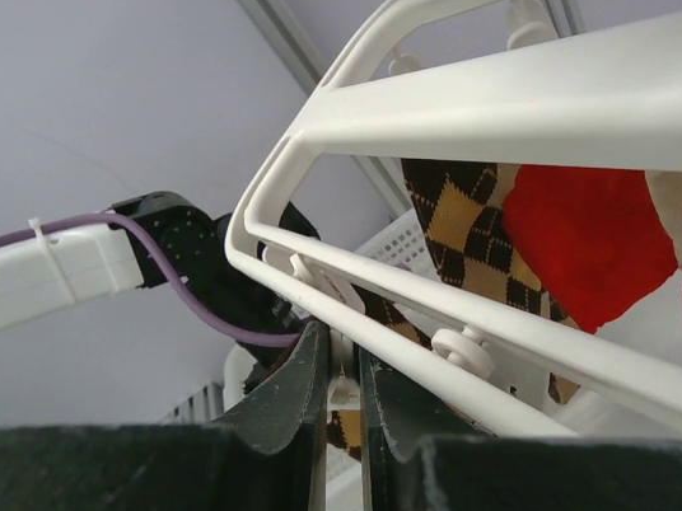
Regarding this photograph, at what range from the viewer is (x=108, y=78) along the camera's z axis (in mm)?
575

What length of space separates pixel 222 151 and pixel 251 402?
0.60m

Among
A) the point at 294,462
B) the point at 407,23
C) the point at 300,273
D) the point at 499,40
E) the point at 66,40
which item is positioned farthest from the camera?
the point at 499,40

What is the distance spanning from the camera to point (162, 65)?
581 mm

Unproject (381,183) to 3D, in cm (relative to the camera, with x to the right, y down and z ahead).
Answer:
(5.4, -9.9, 70.6)

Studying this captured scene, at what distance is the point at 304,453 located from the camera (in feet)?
0.25

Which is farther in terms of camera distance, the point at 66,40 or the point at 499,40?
the point at 499,40

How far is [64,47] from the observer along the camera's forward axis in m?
0.55

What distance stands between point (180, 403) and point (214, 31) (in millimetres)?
570

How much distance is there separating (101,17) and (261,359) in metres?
0.40

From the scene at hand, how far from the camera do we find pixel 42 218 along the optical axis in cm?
63.0

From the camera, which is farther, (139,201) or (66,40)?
(66,40)

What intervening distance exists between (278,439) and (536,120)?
0.08 metres

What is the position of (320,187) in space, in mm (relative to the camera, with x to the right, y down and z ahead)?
(-30, -94, 712)

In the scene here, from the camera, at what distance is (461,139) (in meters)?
0.12

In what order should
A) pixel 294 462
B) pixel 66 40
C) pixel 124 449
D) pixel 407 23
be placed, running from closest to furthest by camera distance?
pixel 124 449 < pixel 294 462 < pixel 407 23 < pixel 66 40

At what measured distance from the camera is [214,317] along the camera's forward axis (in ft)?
1.44

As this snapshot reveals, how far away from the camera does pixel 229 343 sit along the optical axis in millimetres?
804

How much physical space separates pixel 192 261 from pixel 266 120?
11.20 inches

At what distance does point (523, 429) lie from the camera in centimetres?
7.8

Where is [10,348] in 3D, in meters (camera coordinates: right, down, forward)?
(-0.460, 0.130, 0.705)

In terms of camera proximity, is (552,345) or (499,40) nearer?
(552,345)

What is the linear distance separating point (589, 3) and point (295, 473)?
0.76m
